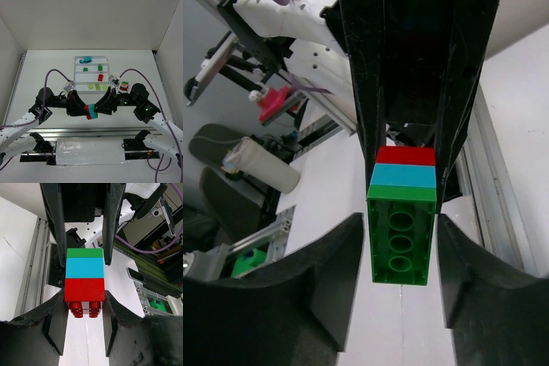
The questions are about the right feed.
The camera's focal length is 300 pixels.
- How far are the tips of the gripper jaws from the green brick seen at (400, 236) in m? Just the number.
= 0.009
